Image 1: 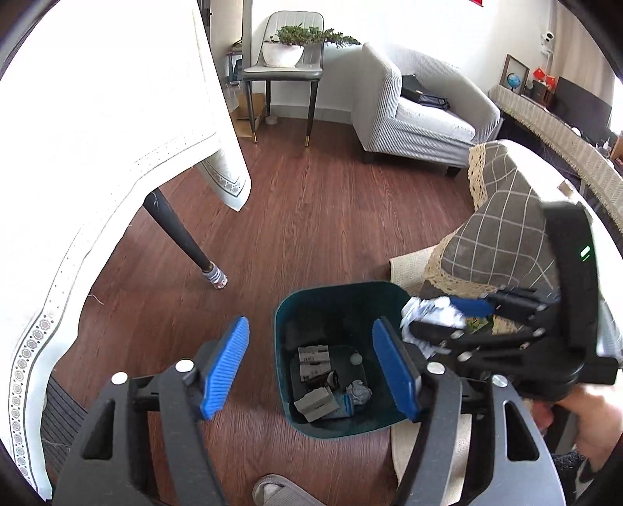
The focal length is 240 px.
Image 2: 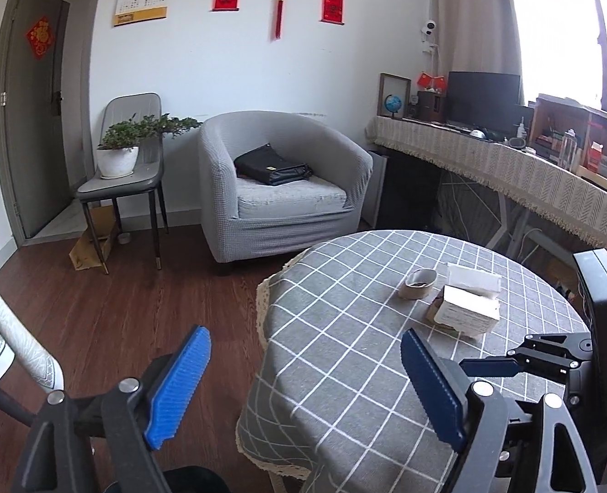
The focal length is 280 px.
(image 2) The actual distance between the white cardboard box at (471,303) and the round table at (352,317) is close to 13.3 cm.
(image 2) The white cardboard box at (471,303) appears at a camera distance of 26.0 cm.
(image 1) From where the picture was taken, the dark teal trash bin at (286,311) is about 36.3 cm away.
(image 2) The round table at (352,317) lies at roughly 29.0 cm from the camera.
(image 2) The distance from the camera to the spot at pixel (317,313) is 29.2 cm.
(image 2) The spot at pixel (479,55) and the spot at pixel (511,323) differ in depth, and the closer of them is the spot at pixel (511,323).
